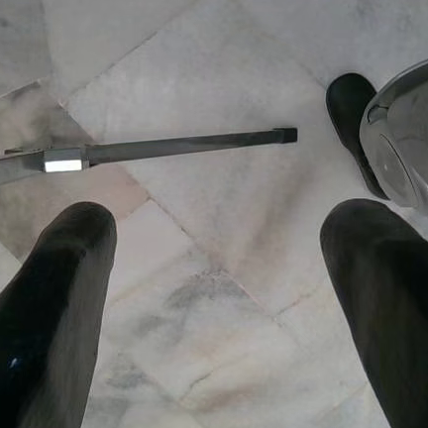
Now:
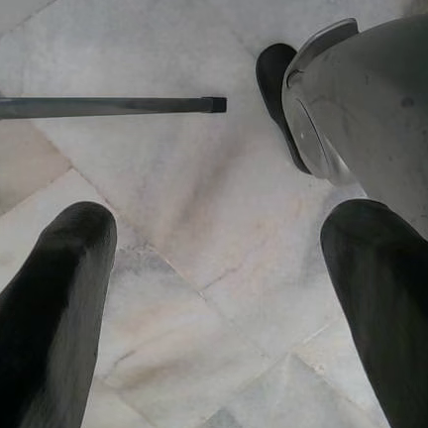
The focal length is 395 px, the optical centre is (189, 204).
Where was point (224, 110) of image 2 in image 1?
[295, 140]
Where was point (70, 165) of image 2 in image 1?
[148, 197]
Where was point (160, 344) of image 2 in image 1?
[234, 368]
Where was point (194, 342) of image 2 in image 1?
[269, 367]
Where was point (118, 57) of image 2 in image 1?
[192, 96]
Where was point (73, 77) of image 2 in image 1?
[151, 116]
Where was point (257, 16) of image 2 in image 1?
[325, 48]
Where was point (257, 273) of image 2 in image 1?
[332, 299]
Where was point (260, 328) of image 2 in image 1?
[337, 355]
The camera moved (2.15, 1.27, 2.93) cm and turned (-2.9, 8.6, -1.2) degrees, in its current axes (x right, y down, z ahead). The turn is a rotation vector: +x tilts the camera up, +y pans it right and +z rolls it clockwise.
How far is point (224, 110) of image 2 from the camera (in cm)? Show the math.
Same point in image 1: (295, 140)
Lens distortion: small
Without the rotation = (295, 140) rotated by (2.9, -8.6, 1.2) degrees = (236, 123)
Parallax in y = 123 - 110 = 13 px
Pixels from centre = 123 - 204 = -81 px
Depth = (focal length * move down - pixels from centre * move ahead) / parallax = (395 * 1.27 - (-81) * 2.93) / 13 = (501.65 - (-237.33)) / 13 = 738.98 / 13 = 56.8 cm
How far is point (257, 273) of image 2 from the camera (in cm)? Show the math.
Same point in image 1: (332, 299)
Lens distortion: small
Without the rotation = (332, 299) rotated by (2.9, -8.6, 1.2) degrees = (265, 277)
Parallax in x = 265 - 257 = 8 px, too small to triangulate
Depth ≈ 64.2 cm
